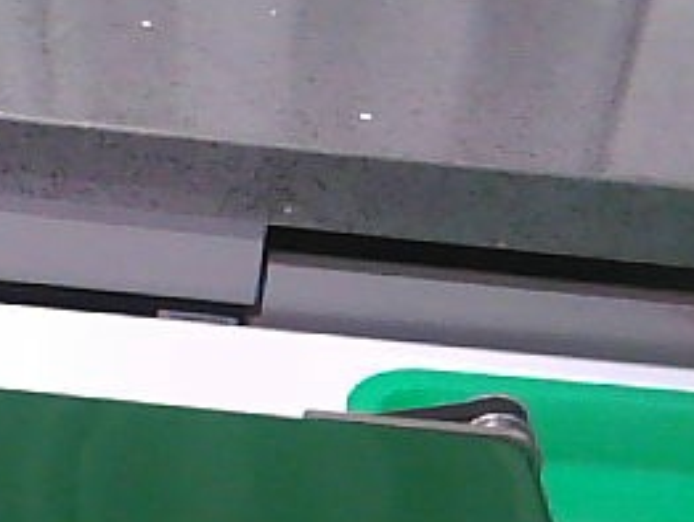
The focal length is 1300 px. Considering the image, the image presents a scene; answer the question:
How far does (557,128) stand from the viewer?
663mm

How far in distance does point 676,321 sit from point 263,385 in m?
0.21

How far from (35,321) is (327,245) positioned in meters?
0.14

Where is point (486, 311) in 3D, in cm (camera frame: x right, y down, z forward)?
(6.7, 2.5, 64.6)

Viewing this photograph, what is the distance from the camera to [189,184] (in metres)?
0.59

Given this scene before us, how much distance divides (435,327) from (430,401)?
119 millimetres

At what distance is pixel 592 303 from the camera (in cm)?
64.6

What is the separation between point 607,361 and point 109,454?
325 millimetres

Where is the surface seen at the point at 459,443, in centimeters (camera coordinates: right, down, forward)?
(3.7, 6.1, 43.4)

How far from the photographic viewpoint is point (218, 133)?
0.59 metres

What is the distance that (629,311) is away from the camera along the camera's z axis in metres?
0.65

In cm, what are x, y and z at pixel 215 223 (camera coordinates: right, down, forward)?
(-6.1, -1.7, 61.0)

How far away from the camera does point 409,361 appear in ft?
2.05

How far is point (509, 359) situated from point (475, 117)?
11.9 cm

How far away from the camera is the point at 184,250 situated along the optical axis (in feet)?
2.03

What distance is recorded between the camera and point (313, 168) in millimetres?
596

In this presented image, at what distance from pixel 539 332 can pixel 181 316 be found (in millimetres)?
175

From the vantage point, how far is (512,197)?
608 mm
